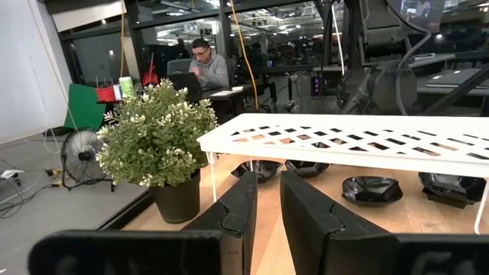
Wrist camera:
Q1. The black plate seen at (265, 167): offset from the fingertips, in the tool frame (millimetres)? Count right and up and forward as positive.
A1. 27, -174, 368

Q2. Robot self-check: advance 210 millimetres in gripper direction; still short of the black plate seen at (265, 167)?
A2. Yes

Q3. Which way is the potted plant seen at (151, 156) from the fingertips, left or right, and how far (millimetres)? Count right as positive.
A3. -130

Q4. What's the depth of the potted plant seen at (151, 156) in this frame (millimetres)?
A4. 310

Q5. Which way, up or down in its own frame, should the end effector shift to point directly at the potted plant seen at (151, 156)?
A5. down

